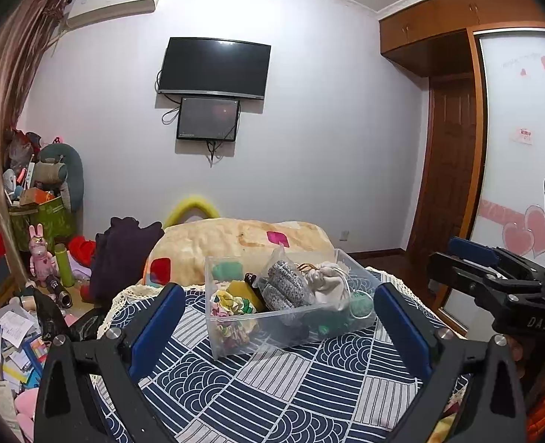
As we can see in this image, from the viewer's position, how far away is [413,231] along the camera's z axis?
2.106 m

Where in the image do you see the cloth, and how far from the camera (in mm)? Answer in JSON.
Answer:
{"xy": [280, 388], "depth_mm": 211}

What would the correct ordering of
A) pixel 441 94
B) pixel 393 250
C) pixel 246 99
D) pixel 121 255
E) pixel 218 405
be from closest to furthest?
pixel 218 405, pixel 121 255, pixel 246 99, pixel 441 94, pixel 393 250

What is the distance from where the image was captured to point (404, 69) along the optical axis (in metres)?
1.642

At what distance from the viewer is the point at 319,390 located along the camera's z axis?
0.676 ft

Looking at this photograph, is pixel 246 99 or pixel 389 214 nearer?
pixel 246 99

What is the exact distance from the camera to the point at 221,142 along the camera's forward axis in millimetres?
1463

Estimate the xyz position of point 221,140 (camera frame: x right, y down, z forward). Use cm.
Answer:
(-33.3, -52.6, 140.1)

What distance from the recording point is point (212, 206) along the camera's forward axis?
5.207ft

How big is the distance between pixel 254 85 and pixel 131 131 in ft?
2.936

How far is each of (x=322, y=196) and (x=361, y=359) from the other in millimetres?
1640

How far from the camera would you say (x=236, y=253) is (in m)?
0.737

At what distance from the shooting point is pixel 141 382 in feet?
0.619

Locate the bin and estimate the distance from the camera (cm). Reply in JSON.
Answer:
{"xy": [288, 314], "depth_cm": 25.0}

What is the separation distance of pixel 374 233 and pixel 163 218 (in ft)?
6.263

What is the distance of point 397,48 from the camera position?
4.353ft

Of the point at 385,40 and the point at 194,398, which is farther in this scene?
the point at 385,40

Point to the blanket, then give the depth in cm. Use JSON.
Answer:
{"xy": [239, 240], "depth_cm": 79.9}

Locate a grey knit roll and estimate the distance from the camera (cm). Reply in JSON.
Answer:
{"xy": [286, 286], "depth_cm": 27.9}

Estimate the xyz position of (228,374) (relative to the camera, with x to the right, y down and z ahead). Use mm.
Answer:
(-54, 183, 227)

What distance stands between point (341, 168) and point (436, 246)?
4.013 feet
